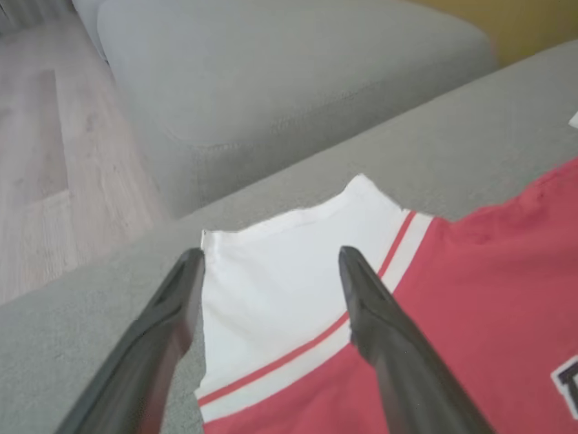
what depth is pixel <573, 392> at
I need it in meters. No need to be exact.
0.14 meters.
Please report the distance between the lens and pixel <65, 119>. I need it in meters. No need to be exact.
1.26 meters.
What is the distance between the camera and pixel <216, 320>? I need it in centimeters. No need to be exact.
18 centimeters.
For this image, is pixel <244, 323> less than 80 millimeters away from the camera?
No.
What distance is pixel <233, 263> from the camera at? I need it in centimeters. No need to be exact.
22 centimeters.
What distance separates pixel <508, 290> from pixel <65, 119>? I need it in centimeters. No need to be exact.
153 centimeters.
